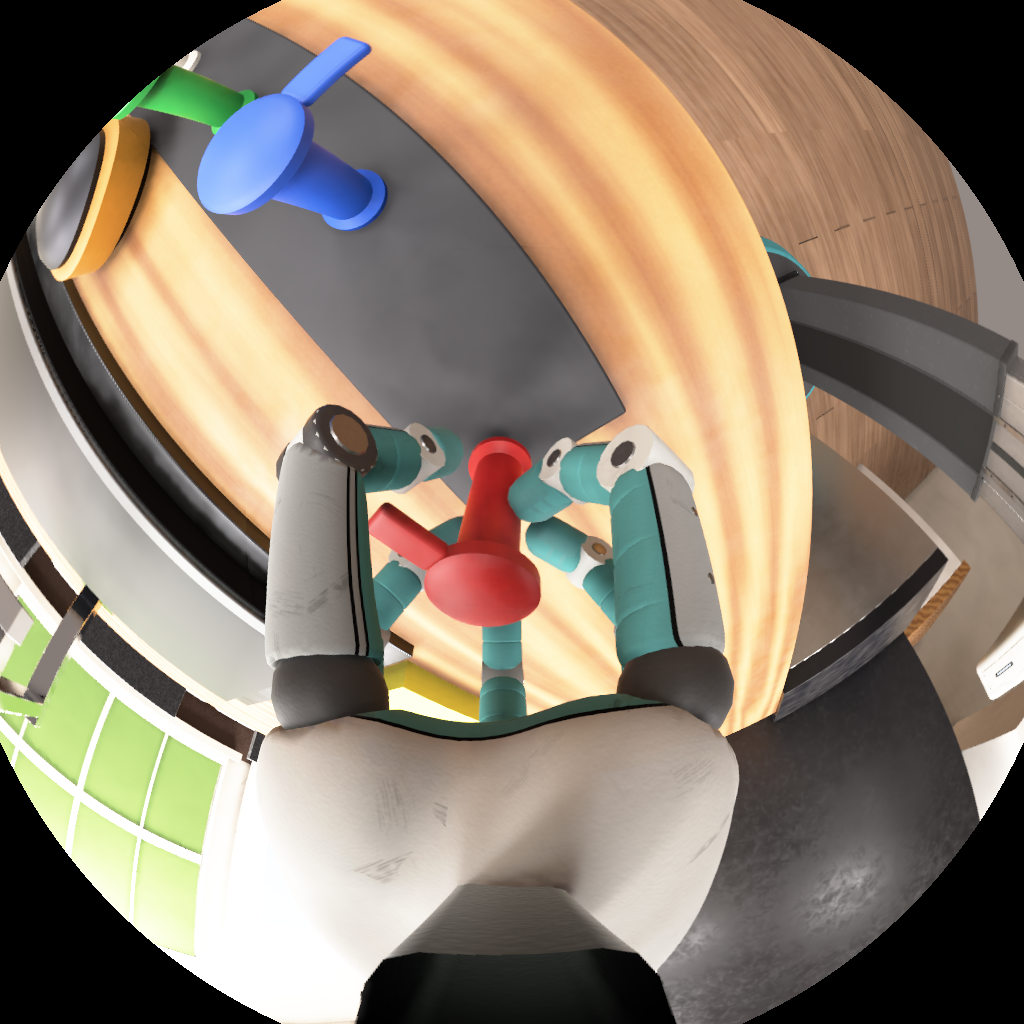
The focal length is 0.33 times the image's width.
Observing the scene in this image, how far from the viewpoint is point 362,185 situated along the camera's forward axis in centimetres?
7.4

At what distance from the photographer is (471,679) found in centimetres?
32.1

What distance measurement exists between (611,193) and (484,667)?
215 millimetres

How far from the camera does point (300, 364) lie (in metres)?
0.137

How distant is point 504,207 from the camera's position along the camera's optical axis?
0.102 meters

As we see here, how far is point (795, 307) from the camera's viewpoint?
523 mm

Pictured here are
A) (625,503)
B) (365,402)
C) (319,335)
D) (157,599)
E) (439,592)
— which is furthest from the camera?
(157,599)

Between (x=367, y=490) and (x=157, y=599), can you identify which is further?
(x=157, y=599)

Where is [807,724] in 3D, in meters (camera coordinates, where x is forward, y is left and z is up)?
(0.619, -0.931, -0.670)

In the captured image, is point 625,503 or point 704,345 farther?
point 704,345

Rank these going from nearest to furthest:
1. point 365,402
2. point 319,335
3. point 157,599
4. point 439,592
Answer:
1. point 439,592
2. point 319,335
3. point 365,402
4. point 157,599

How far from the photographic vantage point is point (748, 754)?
69.1cm

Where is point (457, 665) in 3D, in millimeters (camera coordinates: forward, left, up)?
(302, 53, -149)

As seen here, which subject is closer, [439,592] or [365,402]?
[439,592]

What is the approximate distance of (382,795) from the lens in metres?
0.026

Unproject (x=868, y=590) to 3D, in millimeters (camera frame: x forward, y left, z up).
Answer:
(476, -867, -191)

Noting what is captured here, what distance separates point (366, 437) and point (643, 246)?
0.470 ft

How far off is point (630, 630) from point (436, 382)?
135 millimetres

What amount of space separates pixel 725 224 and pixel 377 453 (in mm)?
185

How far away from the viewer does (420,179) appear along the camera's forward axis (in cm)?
8.8

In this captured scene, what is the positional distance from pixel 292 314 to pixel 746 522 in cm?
30.7

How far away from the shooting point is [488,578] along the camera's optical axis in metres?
0.093

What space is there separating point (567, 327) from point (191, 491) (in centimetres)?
26.0
